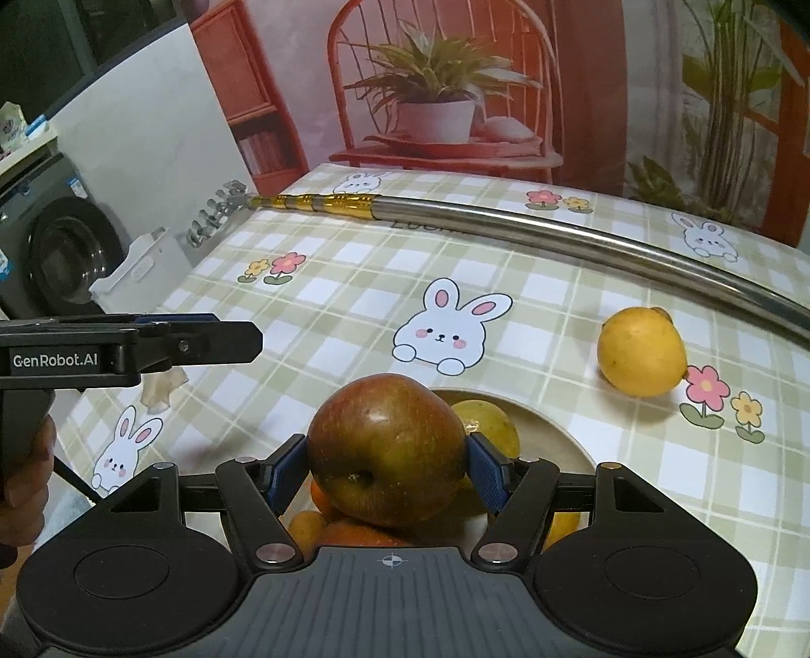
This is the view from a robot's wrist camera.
If objects in the photo were listed from top to bottom, which of the apple at pixel (388,451) or the lemon at pixel (641,352) would come earlier? The lemon.
Consider two claims. First: the apple at pixel (388,451) is farther from the lens than the lemon at pixel (641,352). Second: the lemon at pixel (641,352) is farther from the lens than the apple at pixel (388,451). Which one is correct, the second claim or the first claim? The second claim.
Moving the center of a region of interest from the apple at pixel (388,451) over to the lemon at pixel (641,352), is the horizontal move to the right or left? Right.
Would the lemon at pixel (641,352) need a longer hook than the apple at pixel (388,451) to pull it in to the camera? Yes.
To line the apple at pixel (388,451) up vertically with the lemon at pixel (641,352) in the picture, must the apple at pixel (388,451) slide to the right? Yes.
